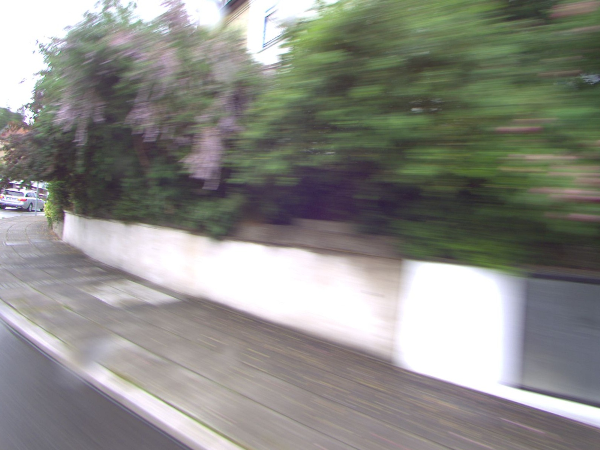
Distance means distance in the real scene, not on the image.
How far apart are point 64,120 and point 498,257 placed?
6.08 meters

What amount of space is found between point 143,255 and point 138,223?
695 mm

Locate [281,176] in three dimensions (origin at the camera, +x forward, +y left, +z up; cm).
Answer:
(480, 25, 61)

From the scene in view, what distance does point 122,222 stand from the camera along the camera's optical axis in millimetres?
7973

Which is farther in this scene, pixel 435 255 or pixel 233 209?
pixel 233 209

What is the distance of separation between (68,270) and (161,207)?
264 cm

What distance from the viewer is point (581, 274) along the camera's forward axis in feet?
11.4

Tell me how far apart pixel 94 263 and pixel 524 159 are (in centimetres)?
861

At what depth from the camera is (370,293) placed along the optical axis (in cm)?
454

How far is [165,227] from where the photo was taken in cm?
722

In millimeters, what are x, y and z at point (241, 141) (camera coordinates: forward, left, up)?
(5654, 890, 1219)

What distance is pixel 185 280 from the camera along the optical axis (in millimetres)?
6475

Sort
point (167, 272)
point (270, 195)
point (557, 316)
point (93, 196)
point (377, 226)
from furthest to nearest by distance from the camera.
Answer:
1. point (93, 196)
2. point (167, 272)
3. point (270, 195)
4. point (377, 226)
5. point (557, 316)

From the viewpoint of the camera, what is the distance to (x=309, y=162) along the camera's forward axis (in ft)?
14.4

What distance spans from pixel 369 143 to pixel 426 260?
56.0 inches

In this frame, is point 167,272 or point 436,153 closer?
point 436,153

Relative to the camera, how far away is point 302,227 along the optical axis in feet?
17.6

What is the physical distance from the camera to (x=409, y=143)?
3714 mm

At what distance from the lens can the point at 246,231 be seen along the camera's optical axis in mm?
5918

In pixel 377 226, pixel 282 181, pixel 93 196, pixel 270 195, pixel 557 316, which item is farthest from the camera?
pixel 93 196

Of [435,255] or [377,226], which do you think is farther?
[377,226]

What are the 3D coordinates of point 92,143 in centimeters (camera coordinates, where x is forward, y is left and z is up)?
(721, 400, 151)

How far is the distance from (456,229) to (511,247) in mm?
558
